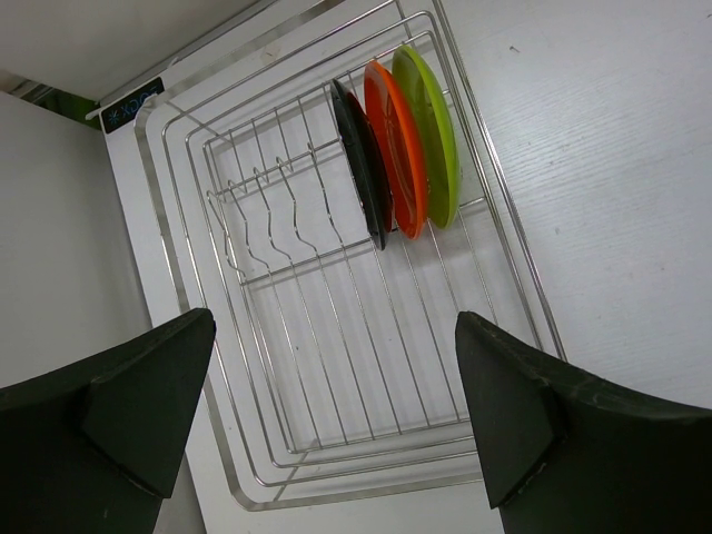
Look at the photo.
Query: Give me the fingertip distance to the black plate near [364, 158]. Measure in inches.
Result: It's 7.5 inches.
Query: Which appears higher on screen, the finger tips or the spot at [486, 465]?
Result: In the photo, the finger tips appear higher than the spot at [486, 465].
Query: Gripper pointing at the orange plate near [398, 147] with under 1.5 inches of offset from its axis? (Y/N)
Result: N
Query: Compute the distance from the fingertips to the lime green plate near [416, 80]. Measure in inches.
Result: Something like 9.0 inches.
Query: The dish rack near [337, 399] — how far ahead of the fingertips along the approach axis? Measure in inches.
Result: 4.4 inches more.
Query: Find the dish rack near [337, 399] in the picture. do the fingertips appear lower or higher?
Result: The fingertips are higher in the picture.
